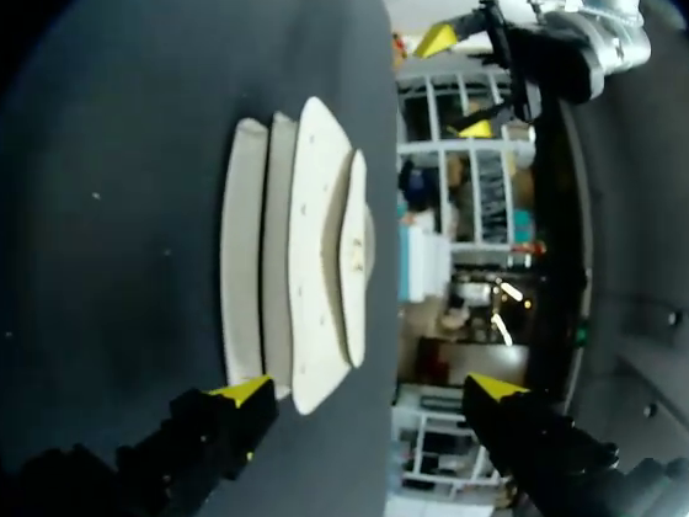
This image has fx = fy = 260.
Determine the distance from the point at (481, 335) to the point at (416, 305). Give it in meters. 1.17 m.
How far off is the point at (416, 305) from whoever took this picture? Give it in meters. 4.02 m.
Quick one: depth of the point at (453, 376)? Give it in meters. 3.74 m.
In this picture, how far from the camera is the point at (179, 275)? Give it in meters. 0.13 m.
